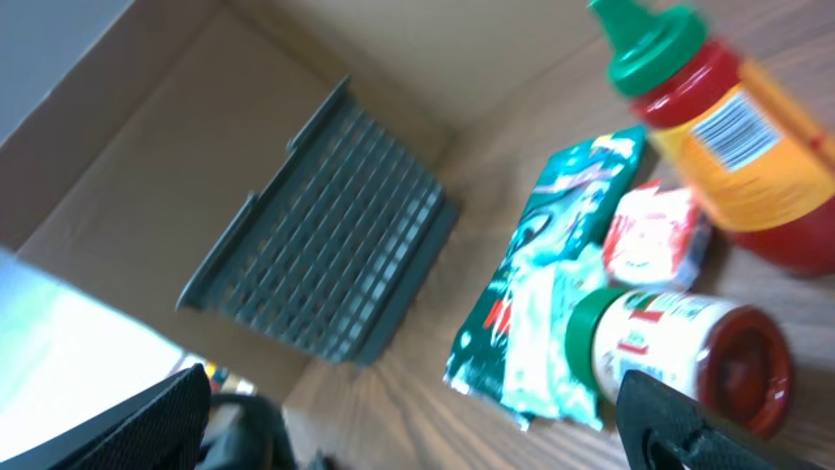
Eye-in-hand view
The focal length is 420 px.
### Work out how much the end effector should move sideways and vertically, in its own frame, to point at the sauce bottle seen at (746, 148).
Right by 144 mm and up by 30 mm.

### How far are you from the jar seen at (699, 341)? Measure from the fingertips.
146 mm.

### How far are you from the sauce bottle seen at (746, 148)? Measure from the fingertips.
183 mm.

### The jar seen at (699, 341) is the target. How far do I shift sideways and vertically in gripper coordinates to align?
Right by 120 mm and down by 44 mm.

